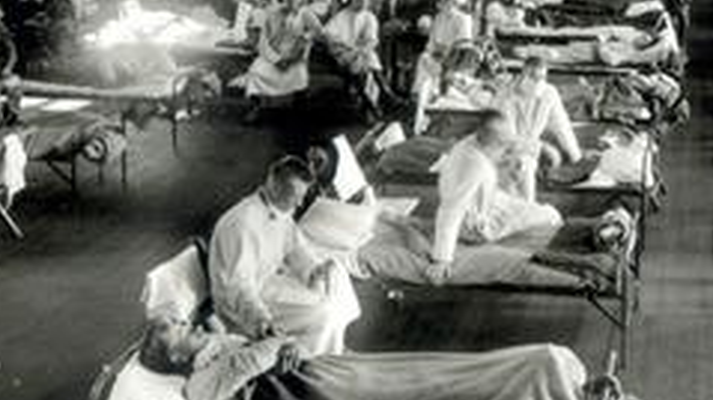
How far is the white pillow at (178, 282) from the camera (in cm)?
532.0
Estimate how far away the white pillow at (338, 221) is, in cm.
658.2
